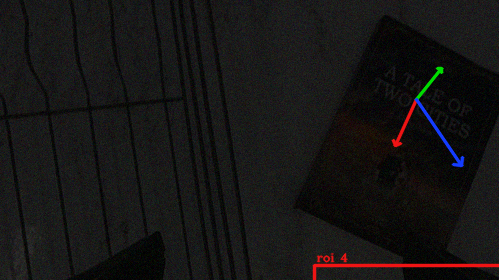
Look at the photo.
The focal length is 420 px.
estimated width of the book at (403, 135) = 15 cm
